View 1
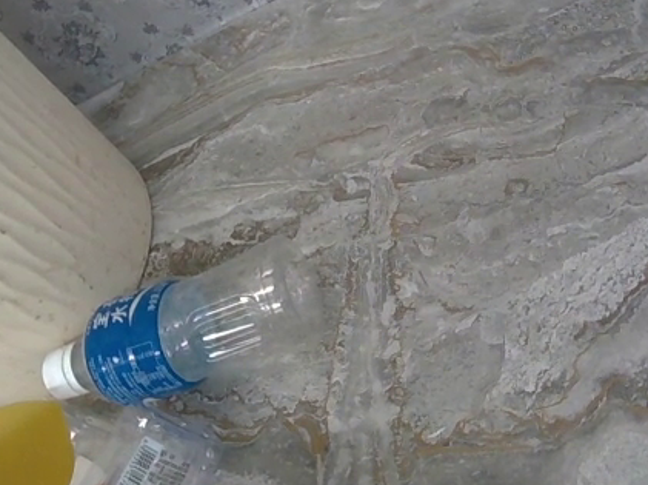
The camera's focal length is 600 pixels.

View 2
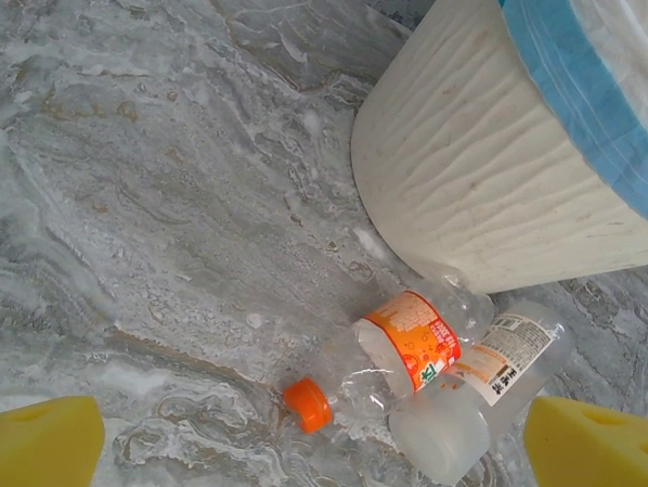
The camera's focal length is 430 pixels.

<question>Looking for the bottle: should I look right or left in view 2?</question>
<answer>right</answer>
